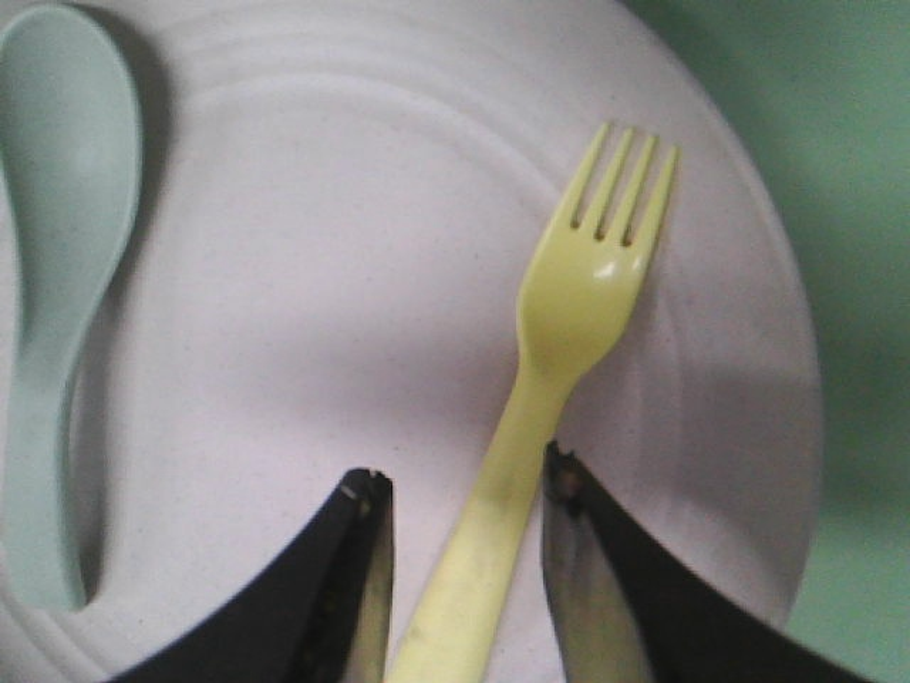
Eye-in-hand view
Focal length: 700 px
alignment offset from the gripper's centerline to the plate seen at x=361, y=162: Left: 0.025m, up: 0.048m.
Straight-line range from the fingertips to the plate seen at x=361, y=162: 0.094m.
